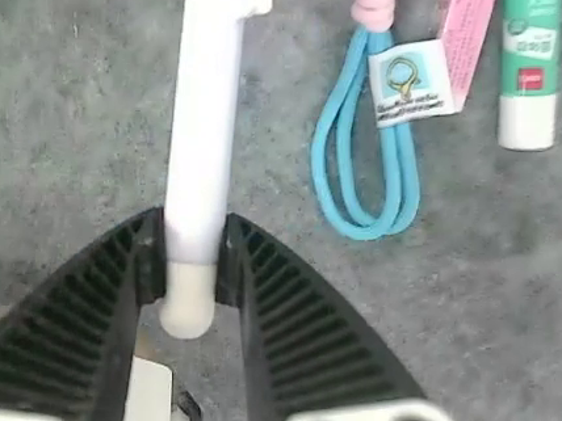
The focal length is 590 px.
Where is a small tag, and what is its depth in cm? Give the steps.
Location: (407, 75)
Edge pixels: (371, 90), (447, 75)
Size in the image = √((447 − 371)² + (90 − 75)²) = 77 px
True size ≈ 2.9 cm
Depth = focal length × true size / size in the image = 590 × 2.9 / 77 = 22.2 cm
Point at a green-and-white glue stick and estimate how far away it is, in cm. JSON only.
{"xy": [532, 0], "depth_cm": 21.8}
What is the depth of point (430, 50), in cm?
22.1
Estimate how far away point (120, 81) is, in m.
0.230
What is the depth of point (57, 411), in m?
0.079
